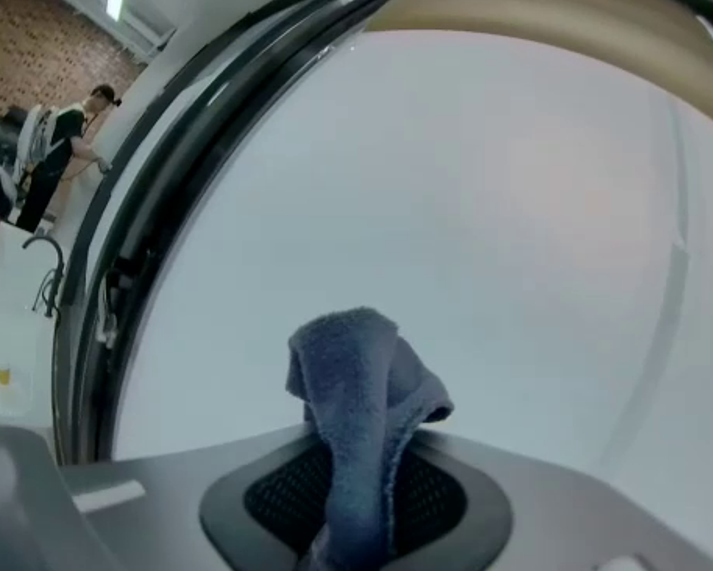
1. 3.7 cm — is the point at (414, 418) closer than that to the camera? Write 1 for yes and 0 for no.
0
